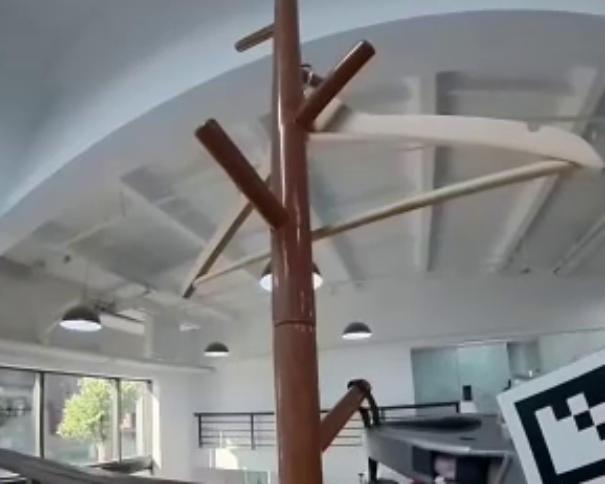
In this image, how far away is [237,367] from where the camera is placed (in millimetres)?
6497

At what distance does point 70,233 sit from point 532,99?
5297 mm

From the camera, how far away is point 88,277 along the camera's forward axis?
14.783 ft

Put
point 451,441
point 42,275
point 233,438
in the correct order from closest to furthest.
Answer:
point 451,441, point 42,275, point 233,438

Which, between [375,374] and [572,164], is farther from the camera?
[375,374]

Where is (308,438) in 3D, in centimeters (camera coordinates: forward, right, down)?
(18.1, 0.4, 12.9)

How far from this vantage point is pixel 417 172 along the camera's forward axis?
3816mm

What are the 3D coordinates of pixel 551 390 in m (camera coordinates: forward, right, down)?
(0.128, 0.135, 0.069)

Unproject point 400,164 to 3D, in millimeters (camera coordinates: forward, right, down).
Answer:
(3711, 1112, -925)

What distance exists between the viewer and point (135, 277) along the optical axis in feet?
15.662

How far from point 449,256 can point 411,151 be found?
258.8cm

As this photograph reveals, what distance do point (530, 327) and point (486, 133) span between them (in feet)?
21.007

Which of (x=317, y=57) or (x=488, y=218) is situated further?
(x=488, y=218)

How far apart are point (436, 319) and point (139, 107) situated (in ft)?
18.691

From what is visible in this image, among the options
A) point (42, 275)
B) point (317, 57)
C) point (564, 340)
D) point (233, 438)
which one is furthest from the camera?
point (233, 438)

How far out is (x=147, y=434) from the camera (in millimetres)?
5377

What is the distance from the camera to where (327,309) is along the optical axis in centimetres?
624.5

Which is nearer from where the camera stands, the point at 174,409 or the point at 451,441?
the point at 451,441

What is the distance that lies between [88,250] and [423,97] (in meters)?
4.365

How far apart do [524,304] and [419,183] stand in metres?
3.445

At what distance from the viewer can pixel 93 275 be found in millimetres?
4450

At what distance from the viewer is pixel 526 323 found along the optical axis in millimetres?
4995

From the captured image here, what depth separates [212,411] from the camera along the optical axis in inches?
244.54
